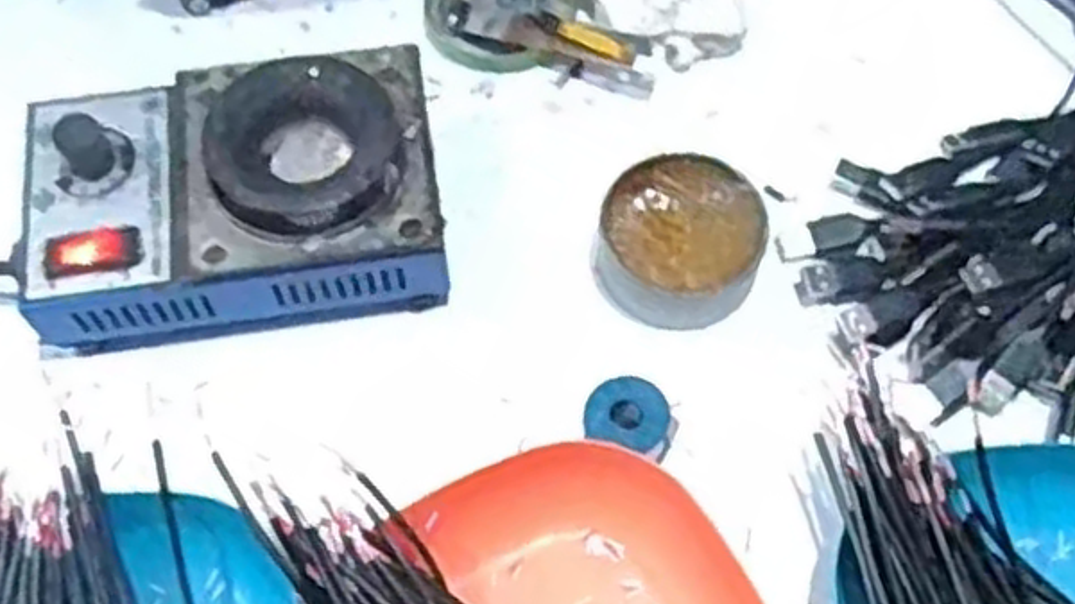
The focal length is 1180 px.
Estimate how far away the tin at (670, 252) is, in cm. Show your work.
Edges: (594, 241), (768, 241)
Real span ~ 6.8 cm
Apparent span = 768 - 594 = 174 px
Distance from the camera = focal length * real span / apparent span = 1180 * 6.8 / 174 = 46.1 cm
